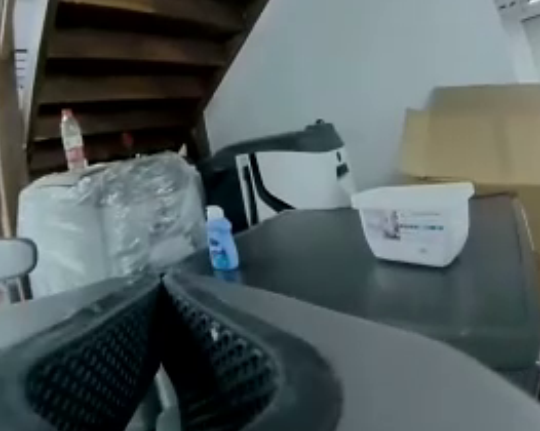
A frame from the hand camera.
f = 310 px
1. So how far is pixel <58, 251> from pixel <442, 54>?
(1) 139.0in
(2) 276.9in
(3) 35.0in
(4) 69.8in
(4)
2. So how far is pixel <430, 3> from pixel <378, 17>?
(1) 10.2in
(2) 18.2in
(1)
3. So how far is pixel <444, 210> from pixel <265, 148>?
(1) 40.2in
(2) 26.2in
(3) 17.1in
(1)
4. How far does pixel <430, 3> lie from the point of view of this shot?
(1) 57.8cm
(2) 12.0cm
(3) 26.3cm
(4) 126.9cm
(4)
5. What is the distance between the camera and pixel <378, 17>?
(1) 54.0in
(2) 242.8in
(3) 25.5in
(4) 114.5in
(1)
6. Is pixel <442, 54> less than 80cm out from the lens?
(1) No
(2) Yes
(1)
